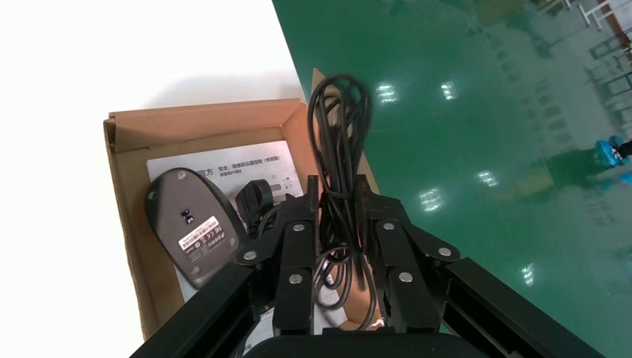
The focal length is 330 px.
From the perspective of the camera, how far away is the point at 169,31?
0.338 metres

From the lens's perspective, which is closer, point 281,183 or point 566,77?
point 281,183

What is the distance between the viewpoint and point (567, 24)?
11.423 ft

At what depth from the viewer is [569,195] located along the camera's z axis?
232.7 cm

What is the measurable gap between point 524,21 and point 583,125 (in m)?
1.114

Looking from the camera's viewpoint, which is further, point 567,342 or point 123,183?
point 123,183

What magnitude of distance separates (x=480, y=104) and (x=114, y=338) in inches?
95.06

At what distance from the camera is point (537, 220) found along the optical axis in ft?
6.661

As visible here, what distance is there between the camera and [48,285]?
23.1 centimetres

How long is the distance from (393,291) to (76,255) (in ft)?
0.851

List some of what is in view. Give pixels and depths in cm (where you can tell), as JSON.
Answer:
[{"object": "mouse", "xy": [192, 224], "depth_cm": 26.3}, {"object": "printed sheet", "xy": [223, 165], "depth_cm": 32.1}, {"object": "bundled black cable", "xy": [339, 112]}]

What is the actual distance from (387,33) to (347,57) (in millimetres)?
439

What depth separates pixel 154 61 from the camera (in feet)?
1.051

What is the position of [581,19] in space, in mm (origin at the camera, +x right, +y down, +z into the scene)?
(2972, -1844, 3630)

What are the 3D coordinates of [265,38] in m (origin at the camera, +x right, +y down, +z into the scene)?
(-0.066, -0.182, 0.409)

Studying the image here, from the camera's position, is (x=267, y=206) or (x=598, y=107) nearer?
(x=267, y=206)

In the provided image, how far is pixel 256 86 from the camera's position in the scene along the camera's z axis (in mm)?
381

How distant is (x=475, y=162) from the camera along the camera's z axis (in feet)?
6.355
